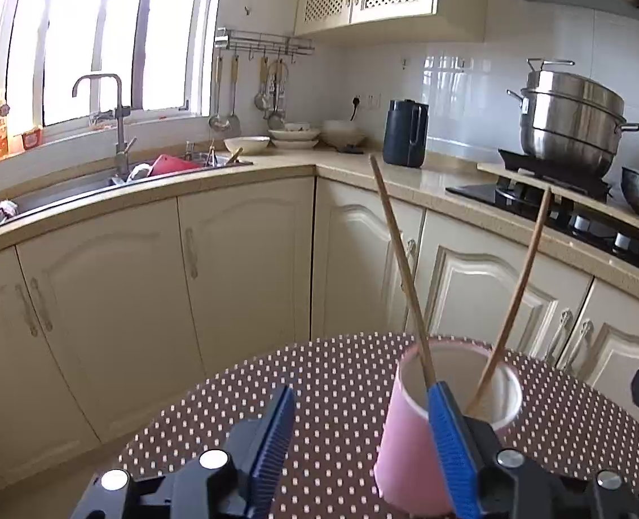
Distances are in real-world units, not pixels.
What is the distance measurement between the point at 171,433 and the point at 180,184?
667mm

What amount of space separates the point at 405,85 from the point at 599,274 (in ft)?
3.994

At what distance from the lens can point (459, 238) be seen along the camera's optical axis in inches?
28.58

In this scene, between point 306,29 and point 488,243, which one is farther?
point 306,29

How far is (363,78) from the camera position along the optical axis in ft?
5.032

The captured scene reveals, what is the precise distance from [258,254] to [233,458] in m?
0.971

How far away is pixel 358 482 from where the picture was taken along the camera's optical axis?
0.228m

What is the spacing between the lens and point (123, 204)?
716 millimetres

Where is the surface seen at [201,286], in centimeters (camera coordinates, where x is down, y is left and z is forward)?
(6.9, 33.3, 93.4)

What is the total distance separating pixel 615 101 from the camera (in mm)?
543

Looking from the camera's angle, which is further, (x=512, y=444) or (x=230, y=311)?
(x=230, y=311)

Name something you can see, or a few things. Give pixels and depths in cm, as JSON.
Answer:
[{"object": "pink cup", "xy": [410, 454], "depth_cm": 17.8}, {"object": "round polka-dot table", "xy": [300, 380], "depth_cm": 33.7}]

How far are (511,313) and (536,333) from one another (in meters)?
0.533

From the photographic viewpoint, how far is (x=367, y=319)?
1.039 meters

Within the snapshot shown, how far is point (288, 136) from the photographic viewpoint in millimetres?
1385

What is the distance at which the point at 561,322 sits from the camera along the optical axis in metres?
0.556

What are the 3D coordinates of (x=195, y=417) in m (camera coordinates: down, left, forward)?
(0.142, 0.119, 0.284)

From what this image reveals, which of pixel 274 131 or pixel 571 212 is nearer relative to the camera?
pixel 571 212
